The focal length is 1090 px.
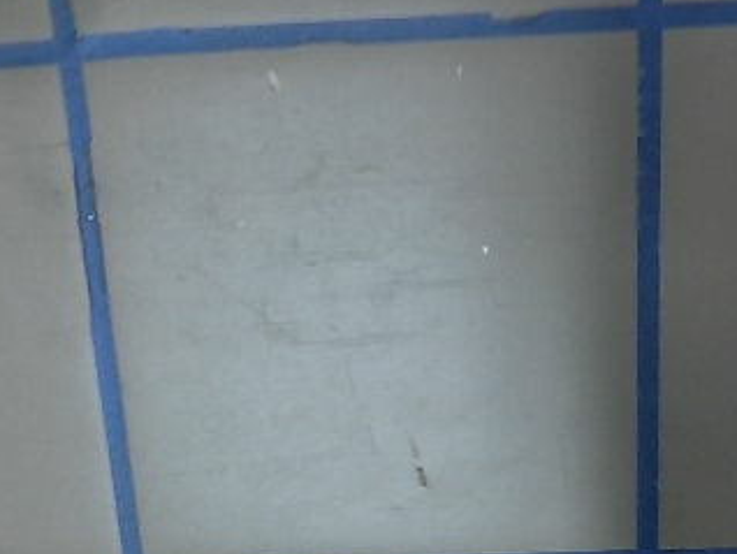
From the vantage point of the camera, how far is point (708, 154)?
44.6 cm

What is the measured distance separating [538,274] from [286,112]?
126mm

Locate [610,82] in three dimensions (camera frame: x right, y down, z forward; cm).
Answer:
(10.0, -8.0, 44.6)

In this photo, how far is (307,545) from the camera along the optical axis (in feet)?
1.656

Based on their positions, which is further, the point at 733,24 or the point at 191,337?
the point at 191,337

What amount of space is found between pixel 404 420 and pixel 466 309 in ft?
0.193

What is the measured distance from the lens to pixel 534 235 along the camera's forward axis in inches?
18.22

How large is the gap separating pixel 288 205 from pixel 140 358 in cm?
9.8

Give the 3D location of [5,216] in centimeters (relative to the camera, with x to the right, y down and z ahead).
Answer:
(-15.6, -2.5, 49.2)

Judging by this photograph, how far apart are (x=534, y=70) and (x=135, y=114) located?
0.168 metres

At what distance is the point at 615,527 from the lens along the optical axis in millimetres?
483

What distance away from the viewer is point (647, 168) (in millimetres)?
451

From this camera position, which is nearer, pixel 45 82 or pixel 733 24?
pixel 733 24

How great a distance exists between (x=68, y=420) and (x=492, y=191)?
0.219m

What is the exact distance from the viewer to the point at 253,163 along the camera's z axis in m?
0.473

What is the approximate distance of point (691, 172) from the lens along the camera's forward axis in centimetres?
44.9

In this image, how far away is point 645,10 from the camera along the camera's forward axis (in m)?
0.439

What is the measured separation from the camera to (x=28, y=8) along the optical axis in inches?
18.60

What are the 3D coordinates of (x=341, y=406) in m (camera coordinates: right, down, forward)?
(-0.012, 0.058, 0.489)
